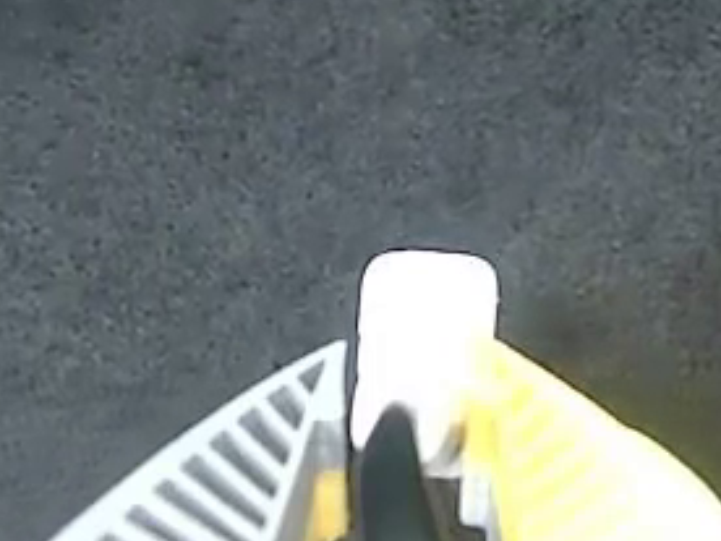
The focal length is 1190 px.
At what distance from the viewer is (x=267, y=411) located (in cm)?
11.8

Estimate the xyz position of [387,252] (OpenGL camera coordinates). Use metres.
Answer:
(0.004, 0.003, -0.172)

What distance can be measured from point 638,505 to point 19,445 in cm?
9.7

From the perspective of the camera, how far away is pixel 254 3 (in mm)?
178

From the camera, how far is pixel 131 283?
0.564 ft

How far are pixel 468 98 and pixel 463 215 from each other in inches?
0.70

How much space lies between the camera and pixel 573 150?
17.3cm

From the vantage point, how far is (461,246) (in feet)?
0.563

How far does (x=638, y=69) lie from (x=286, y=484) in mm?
96

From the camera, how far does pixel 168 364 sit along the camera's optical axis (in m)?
0.170

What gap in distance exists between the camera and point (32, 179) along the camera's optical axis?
175mm

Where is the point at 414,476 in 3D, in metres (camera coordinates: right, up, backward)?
(0.005, -0.020, -0.117)

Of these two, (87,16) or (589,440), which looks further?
(87,16)

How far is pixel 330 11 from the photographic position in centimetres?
17.7

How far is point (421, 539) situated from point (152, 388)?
0.232 ft

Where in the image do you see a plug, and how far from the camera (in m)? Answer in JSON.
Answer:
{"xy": [421, 301], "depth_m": 0.131}

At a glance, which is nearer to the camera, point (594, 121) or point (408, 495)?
point (408, 495)

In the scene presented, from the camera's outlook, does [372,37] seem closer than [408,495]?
No
